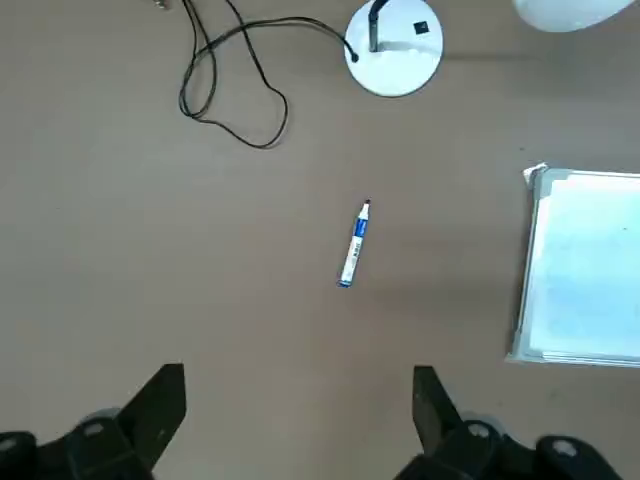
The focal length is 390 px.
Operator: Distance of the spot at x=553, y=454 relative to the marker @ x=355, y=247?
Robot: Approx. 0.502 meters
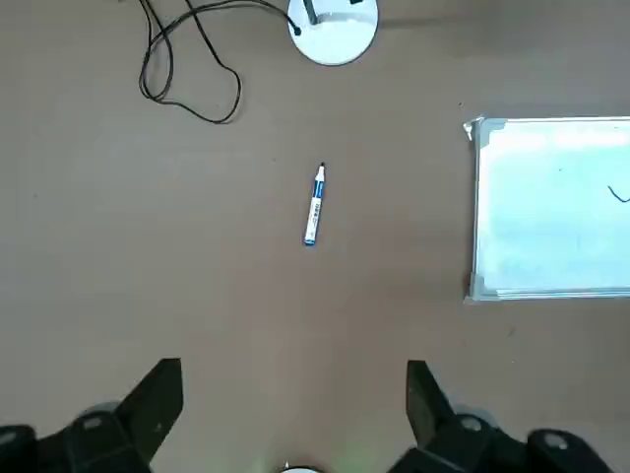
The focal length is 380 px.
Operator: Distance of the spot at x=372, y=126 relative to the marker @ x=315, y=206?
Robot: Approx. 0.158 meters
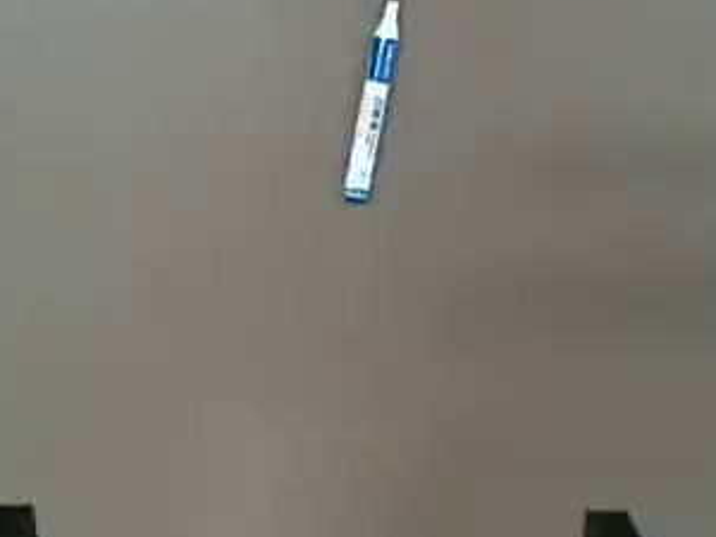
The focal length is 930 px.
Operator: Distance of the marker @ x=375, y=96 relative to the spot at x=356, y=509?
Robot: Approx. 0.291 meters
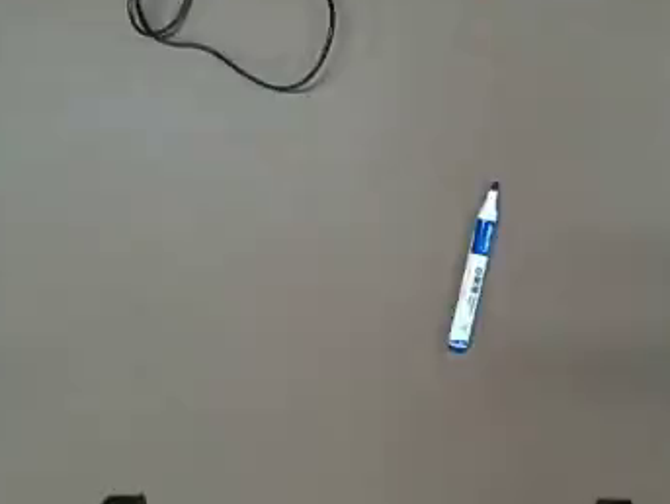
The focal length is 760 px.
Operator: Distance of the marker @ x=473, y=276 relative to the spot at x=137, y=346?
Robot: Approx. 0.283 meters
